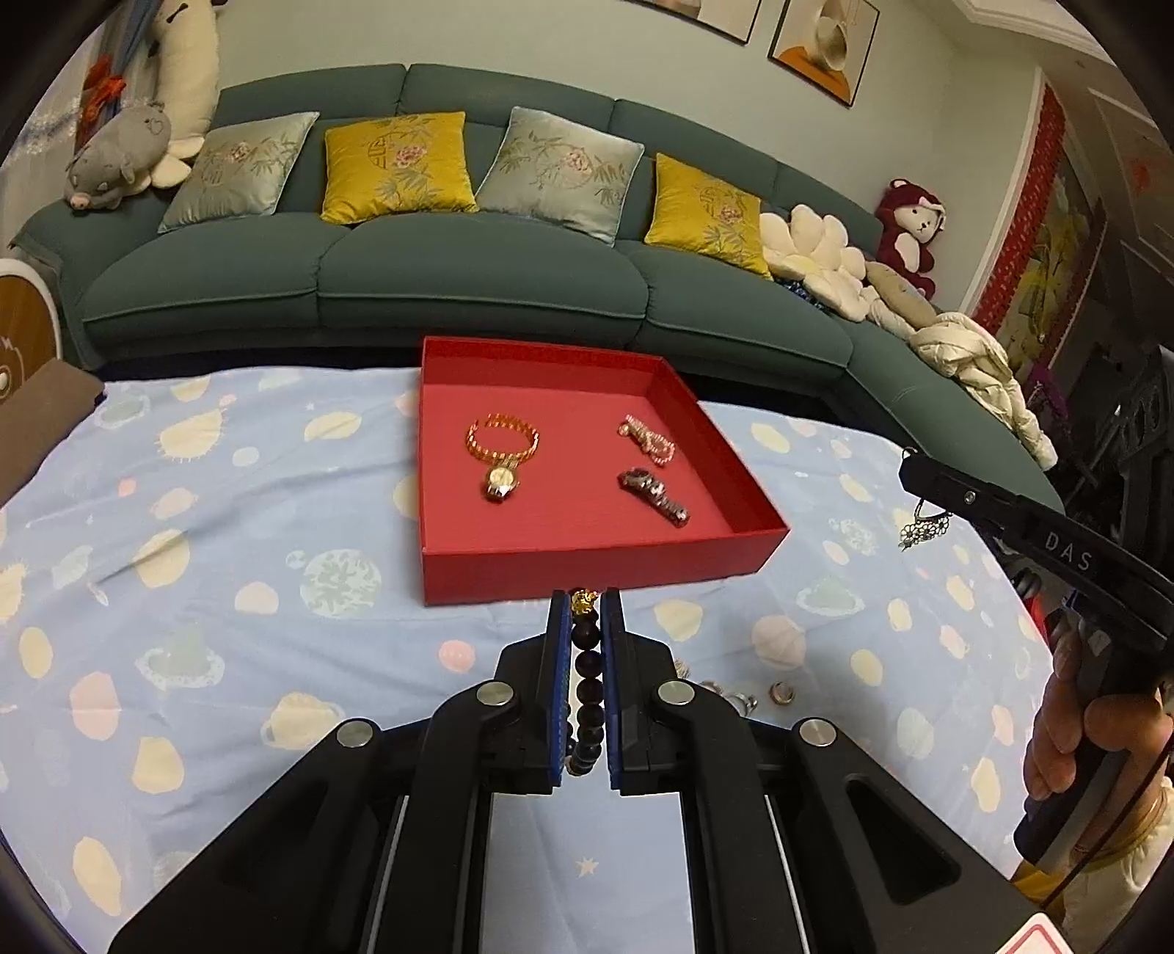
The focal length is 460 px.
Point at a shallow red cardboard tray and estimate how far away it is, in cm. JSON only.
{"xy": [569, 528], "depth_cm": 31.4}
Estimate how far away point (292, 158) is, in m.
0.78
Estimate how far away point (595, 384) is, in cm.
44.9
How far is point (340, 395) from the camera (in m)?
0.35
